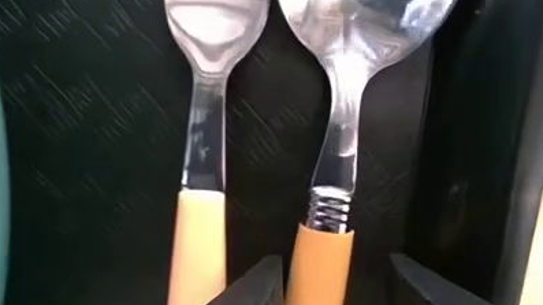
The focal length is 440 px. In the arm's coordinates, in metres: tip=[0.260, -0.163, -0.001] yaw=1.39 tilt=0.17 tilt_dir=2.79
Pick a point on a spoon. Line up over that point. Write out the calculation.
Spoon: pixel (350, 73)
Going straight down, the gripper lands at: (338, 272)
Error right in the picture ≈ 0.002 m
Error up in the picture ≈ 0.047 m
Picture right, in the arm's axes = (cos(yaw), sin(yaw)) = (cos(1.39), sin(1.39)) = (0.180, 0.984)
Picture up, in the arm's axes = (-sin(yaw), cos(yaw)) = (-0.984, 0.180)
Move = error right × picture right + error up × picture up = 0.002 × (0.180, 0.984) + 0.047 × (-0.984, 0.180) = (-0.046, 0.010) m
New position = tip + move = (0.260, -0.163) + (-0.046, 0.010) = (0.214, -0.153) m
Length of the move = √((-0.046)² + 0.010²) = 0.047 m
Lined up before the move (within 0.02 m)? 0.047 ≥ 0.02, so no
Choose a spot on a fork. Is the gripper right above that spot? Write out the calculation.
Fork: pixel (197, 100)
Going straight down, the gripper lands at: (338, 272)
Error right in the picture ≈ -0.033 m
Error up in the picture ≈ 0.042 m
Picture right, in the arm's axes = (cos(yaw), sin(yaw)) = (cos(1.39), sin(1.39)) = (0.180, 0.984)
Picture up, in the arm's axes = (-sin(yaw), cos(yaw)) = (-0.984, 0.180)
Move = error right × picture right + error up × picture up = -0.033 × (0.180, 0.984) + 0.042 × (-0.984, 0.180) = (-0.047, -0.025) m
New position = tip + move = (0.260, -0.163) + (-0.047, -0.025) = (0.213, -0.188) m
Length of the move = √((-0.047)² + (-0.025)²) = 0.053 m
Lined up (within 0.02 m)? 0.053 ≥ 0.02, so no
